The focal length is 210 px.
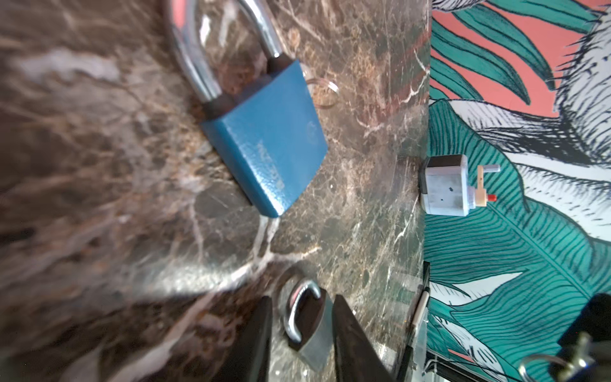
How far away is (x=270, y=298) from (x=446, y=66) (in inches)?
19.22

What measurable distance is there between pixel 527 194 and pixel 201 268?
0.539m

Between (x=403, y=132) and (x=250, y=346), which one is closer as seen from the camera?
(x=250, y=346)

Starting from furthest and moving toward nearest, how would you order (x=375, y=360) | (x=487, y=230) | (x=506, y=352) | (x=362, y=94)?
(x=506, y=352)
(x=487, y=230)
(x=362, y=94)
(x=375, y=360)

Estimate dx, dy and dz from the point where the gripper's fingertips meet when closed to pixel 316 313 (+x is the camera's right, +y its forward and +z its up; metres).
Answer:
(0.010, 0.019, -0.012)

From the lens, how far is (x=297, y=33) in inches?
3.95

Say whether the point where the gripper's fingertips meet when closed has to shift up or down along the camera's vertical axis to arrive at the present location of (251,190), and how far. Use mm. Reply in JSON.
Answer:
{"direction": "up", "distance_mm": 49}

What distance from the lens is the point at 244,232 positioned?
86 mm

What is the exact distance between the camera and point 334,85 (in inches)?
4.96

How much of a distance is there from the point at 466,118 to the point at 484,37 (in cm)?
12.2

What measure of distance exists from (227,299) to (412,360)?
0.465 meters

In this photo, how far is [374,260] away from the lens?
8.36 inches

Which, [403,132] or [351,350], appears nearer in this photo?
[351,350]

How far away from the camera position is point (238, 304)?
86 mm

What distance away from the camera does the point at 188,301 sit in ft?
0.230

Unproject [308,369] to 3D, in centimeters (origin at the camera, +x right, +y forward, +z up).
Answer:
(0.6, 13.1, -10.6)

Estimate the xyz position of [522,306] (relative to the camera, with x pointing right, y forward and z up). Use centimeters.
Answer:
(45.8, 44.0, -23.5)

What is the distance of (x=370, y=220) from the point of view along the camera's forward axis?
196mm

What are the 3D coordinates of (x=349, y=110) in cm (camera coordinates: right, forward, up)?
(3.4, 14.6, 4.7)

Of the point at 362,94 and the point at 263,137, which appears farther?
the point at 362,94

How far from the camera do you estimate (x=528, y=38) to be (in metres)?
0.328

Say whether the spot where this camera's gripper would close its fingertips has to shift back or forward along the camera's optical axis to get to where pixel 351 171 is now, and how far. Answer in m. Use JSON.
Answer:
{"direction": "forward", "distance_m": 0.063}

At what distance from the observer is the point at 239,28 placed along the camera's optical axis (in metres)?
0.076

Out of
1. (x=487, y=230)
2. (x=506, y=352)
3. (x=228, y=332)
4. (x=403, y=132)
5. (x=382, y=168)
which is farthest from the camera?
(x=506, y=352)

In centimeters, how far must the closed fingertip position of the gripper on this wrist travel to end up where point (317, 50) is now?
11.9

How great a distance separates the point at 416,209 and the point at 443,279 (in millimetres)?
291

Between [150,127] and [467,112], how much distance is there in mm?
504
